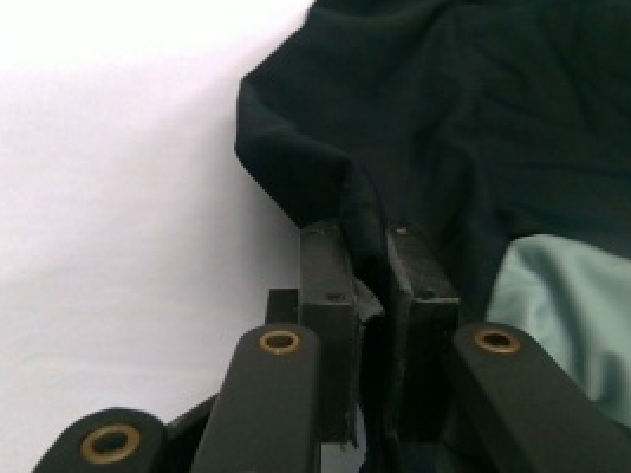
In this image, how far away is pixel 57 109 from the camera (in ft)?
0.525

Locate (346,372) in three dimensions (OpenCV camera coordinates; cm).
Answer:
(0.5, 2.2, 8.3)

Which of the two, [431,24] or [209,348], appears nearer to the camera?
[209,348]

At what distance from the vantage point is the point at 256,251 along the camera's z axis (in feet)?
0.515

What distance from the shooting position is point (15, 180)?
146 mm

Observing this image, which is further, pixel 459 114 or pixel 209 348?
pixel 459 114

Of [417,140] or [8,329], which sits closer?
[8,329]

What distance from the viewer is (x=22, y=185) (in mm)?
147

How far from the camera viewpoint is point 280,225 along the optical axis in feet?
0.534

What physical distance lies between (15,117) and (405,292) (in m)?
0.136

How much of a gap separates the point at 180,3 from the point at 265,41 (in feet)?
0.112

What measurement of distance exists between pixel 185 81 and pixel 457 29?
0.113m

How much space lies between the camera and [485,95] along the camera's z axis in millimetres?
198

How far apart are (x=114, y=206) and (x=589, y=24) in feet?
0.727

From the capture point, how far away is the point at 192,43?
186mm

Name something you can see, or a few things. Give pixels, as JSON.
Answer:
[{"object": "black sleeve", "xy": [322, 173]}]

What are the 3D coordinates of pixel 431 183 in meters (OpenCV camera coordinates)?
(0.038, -0.017, 0.172)

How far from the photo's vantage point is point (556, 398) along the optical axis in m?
0.062
